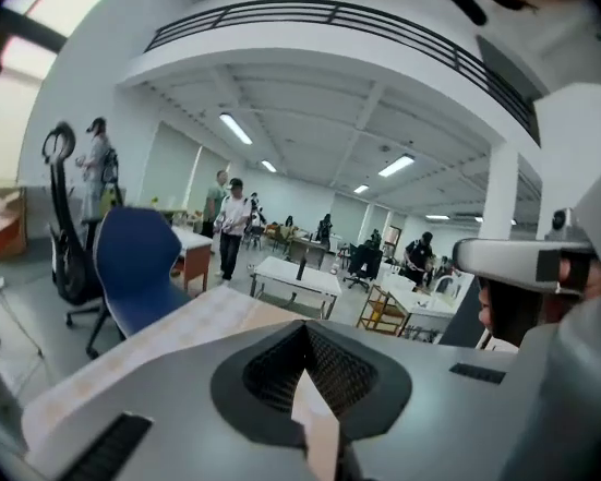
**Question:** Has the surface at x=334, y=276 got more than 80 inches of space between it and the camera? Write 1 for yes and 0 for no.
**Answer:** 0

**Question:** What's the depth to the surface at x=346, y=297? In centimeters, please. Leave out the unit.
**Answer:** 281.4

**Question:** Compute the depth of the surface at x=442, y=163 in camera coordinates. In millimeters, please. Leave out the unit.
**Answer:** 2021

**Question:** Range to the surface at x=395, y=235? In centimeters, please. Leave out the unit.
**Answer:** 452.8

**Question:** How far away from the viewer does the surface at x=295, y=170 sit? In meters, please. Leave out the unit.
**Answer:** 4.759

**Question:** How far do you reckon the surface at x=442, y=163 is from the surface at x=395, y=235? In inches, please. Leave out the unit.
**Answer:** 109.9

